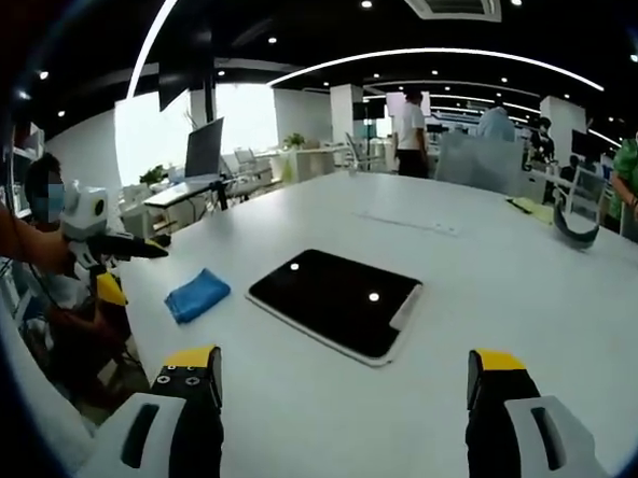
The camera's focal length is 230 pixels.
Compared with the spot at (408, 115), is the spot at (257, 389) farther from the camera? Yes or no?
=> no
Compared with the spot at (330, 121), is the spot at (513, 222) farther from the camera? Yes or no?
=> no
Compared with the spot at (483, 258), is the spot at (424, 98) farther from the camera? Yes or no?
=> yes
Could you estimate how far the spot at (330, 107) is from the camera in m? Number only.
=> 5.92
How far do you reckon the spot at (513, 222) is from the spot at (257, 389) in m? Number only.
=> 0.73
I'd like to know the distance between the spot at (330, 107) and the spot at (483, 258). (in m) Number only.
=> 6.83
